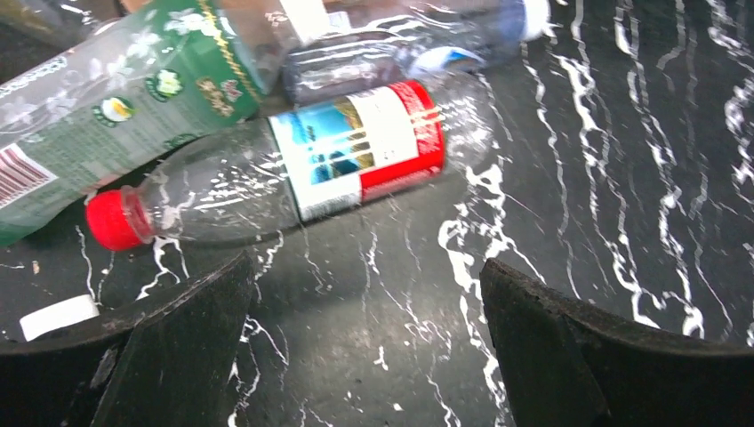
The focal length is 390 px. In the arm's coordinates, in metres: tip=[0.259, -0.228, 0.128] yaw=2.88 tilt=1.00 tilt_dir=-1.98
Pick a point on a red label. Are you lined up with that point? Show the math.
Red label: at (409, 173)
Spot straight below the gripper: (331, 263)
Error right in the picture: about 0.038 m
Error up in the picture: about 0.052 m
Picture right, in the arm's axes = (cos(yaw), sin(yaw)) = (cos(2.88), sin(2.88)) = (-0.966, 0.259)
Picture up, in the arm's axes = (-sin(yaw), cos(yaw)) = (-0.259, -0.966)
Move = error right * picture right + error up * picture up = 0.038 * (-0.966, 0.259) + 0.052 * (-0.259, -0.966) = (-0.050, -0.040) m
Goal = tip + move = (0.259, -0.228) + (-0.050, -0.040) = (0.209, -0.268) m
Distance to move = sqrt((-0.050)^2 + (-0.040)^2) = 0.064 m
Lined up (within 0.02 m)? 0.064 >= 0.02, so no
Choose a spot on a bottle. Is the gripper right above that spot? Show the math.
Bottle: at (294, 166)
Spot straight below the gripper: (331, 263)
Error right in the picture: about -0.027 m
Error up in the picture: about 0.050 m
Picture right, in the arm's axes = (cos(yaw), sin(yaw)) = (cos(2.88), sin(2.88)) = (-0.966, 0.259)
Picture up, in the arm's axes = (-sin(yaw), cos(yaw)) = (-0.259, -0.966)
Move = error right * picture right + error up * picture up = -0.027 * (-0.966, 0.259) + 0.050 * (-0.259, -0.966) = (0.013, -0.055) m
Goal = tip + move = (0.259, -0.228) + (0.013, -0.055) = (0.272, -0.283) m
Distance to move = sqrt(0.013^2 + (-0.055)^2) = 0.057 m
Lined up (within 0.02 m)? 0.057 >= 0.02, so no
